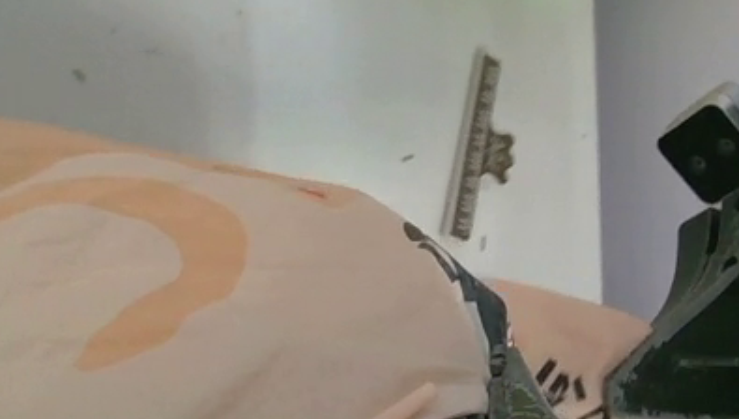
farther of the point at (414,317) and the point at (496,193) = The point at (496,193)
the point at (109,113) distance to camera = 37.6 cm
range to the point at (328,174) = 47.8 cm
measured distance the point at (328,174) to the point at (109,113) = 13.7 cm
